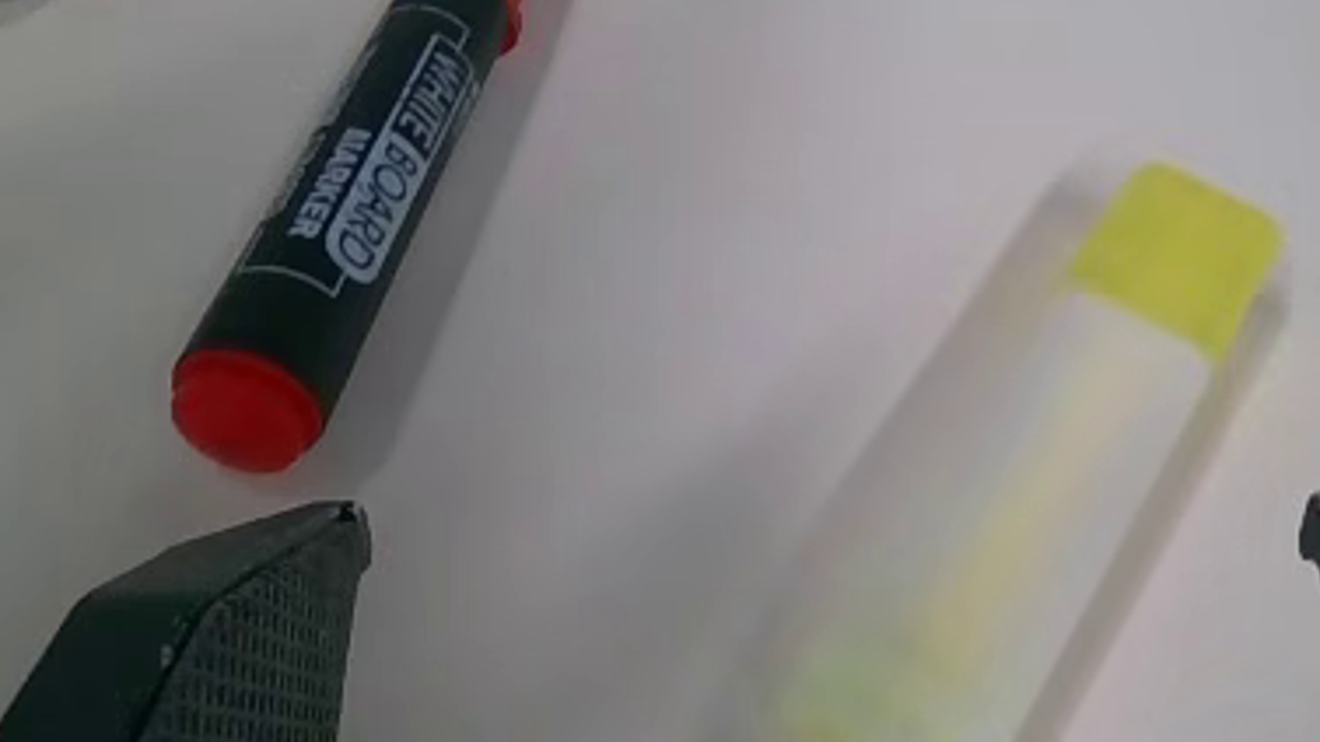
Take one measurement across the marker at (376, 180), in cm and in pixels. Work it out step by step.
True size ≈ 1.7 cm
Endpoints: (310, 143), (426, 209)
Apparent size = sqrt((426 - 310)^2 + (209 - 143)^2) = 133 px
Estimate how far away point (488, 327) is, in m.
0.193
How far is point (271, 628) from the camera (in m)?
0.082
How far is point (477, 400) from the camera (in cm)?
18.6
